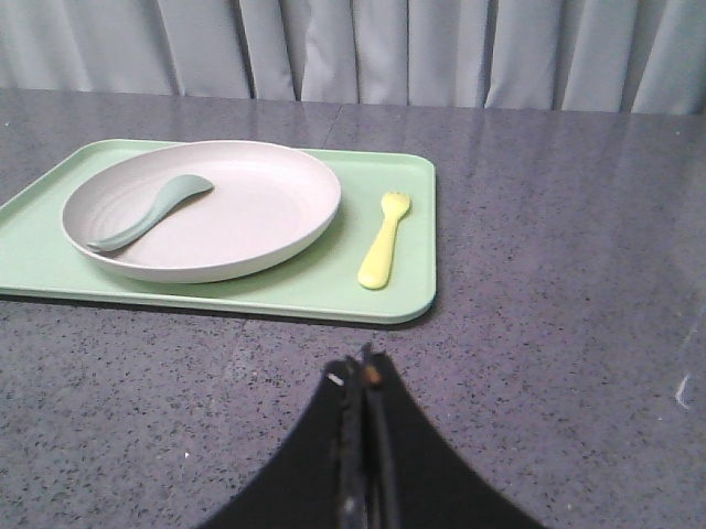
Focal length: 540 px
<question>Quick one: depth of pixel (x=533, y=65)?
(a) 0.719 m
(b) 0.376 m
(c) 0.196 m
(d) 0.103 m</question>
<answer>a</answer>
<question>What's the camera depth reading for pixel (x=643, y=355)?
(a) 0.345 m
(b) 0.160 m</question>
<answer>a</answer>
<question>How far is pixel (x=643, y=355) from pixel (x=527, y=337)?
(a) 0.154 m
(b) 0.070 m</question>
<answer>b</answer>
